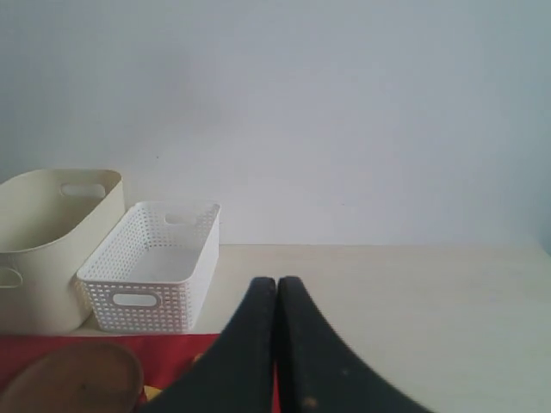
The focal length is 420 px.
**Estimate the distance between the camera and the plate at (71, 377).**
About 48.3cm

**I'd like the distance from the camera to point (522, 276).**
About 64.7cm

**Measure the straight-line distance from point (250, 28) to the plate at (71, 377).**
About 48.5cm

**From where this photo was taken, how far away is point (520, 372)?**
About 48.7cm

